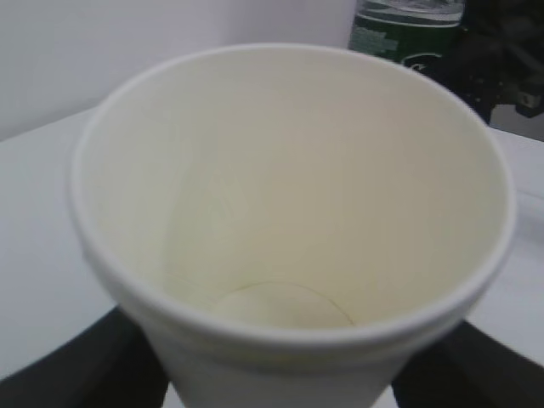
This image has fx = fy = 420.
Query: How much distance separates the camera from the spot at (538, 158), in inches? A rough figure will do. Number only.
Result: 23
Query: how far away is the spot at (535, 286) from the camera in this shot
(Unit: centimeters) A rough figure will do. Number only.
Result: 35
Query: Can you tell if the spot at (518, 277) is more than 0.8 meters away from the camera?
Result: no
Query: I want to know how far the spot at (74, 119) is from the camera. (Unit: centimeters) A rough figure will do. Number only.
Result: 52
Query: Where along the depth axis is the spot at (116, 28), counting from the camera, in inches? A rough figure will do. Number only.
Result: 21
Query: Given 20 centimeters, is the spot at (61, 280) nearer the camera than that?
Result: no
